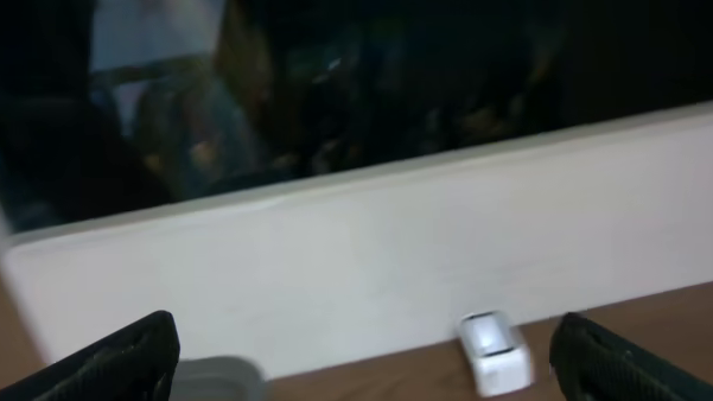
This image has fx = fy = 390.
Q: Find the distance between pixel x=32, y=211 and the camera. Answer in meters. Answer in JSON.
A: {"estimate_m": 0.668}
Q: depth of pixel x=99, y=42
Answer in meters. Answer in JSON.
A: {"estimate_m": 0.608}
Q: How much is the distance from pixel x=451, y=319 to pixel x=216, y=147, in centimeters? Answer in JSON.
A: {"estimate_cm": 54.9}
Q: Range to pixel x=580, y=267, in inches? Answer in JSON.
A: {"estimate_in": 29.8}
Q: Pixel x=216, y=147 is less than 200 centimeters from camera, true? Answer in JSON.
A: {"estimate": true}
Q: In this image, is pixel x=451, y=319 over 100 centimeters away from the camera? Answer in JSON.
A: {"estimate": false}
